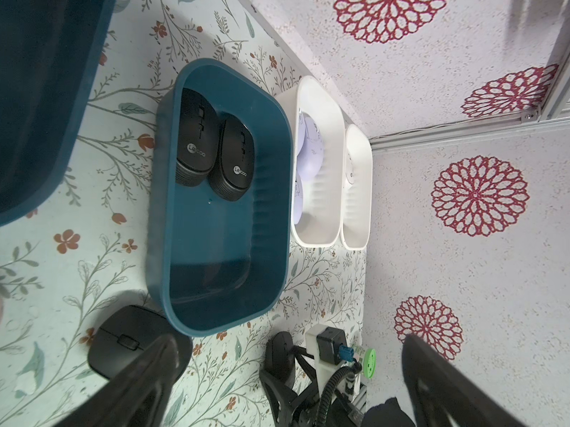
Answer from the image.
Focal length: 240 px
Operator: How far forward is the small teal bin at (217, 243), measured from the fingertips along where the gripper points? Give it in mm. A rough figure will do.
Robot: approximately 189 millimeters
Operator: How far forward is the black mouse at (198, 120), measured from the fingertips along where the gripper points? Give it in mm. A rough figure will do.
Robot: approximately 208 millimeters
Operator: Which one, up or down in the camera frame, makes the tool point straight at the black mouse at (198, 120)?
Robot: up
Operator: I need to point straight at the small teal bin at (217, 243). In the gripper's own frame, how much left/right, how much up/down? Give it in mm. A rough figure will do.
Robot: 94 millimeters left; 82 millimeters down
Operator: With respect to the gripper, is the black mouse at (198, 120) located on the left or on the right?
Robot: left
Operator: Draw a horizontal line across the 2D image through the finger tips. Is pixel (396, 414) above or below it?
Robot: below
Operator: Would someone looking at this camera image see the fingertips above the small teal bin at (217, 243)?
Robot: no
